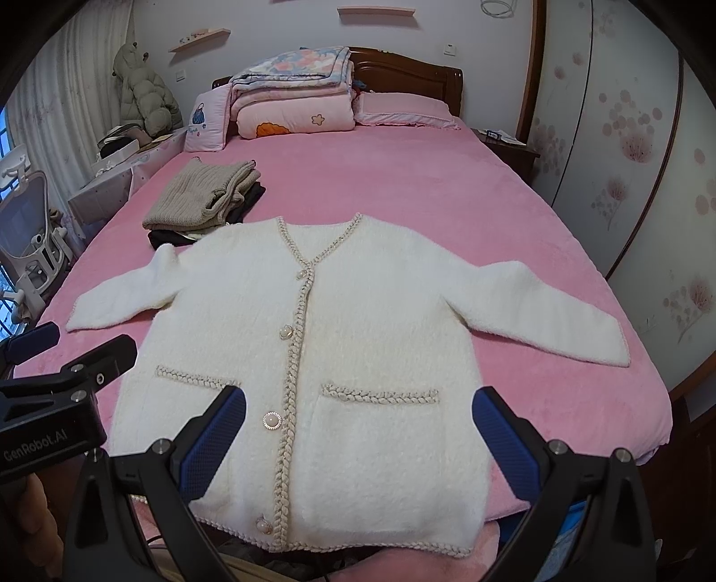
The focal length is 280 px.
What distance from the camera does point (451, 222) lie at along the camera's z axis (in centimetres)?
65.0

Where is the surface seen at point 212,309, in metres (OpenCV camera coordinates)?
(-0.254, 0.003, 0.428)

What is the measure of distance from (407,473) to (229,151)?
58.07 inches

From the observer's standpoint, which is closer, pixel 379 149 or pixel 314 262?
pixel 314 262

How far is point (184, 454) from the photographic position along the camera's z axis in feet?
0.21

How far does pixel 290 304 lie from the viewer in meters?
0.44

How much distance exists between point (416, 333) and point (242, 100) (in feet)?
4.89

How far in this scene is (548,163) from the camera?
1.44 meters

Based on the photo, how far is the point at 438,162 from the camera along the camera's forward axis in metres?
0.95

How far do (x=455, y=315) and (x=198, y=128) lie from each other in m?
1.58

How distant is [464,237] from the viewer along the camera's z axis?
0.61 metres

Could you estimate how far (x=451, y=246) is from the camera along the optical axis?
579 millimetres

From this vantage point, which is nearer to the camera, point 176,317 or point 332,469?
point 332,469

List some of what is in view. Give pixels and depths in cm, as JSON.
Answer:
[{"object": "pink bed", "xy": [425, 188], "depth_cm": 77.4}, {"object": "white cardigan", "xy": [358, 340], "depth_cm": 39.5}]

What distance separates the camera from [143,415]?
0.29 meters

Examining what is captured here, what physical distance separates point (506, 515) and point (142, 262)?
0.91 m

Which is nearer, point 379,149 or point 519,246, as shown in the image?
point 519,246

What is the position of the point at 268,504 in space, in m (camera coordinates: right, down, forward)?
(-0.103, 0.225, 0.242)
